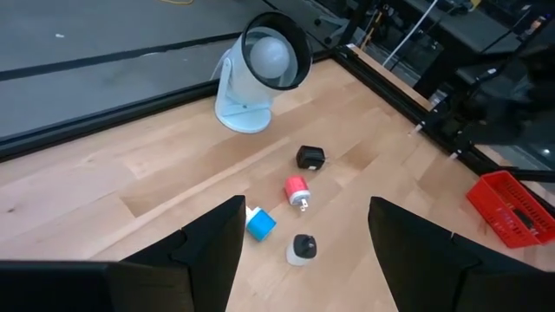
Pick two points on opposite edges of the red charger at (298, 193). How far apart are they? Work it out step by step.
Physical size ~ 3.3 cm
Opposite edges: (287, 197), (308, 190)
Size in the image = sqrt((308 - 287)**2 + (197 - 190)**2) = 22 px
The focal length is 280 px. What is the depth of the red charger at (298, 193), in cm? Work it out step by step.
Distance = focal length * physical size / size in the image = 280 * 3.3 / 22 = 42.0 cm
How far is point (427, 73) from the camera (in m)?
1.082
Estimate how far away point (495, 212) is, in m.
0.568
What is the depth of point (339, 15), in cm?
328.9
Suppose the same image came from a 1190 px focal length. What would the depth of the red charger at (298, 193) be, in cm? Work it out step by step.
Distance = focal length * physical size / size in the image = 1190 * 3.3 / 22 = 178.5 cm
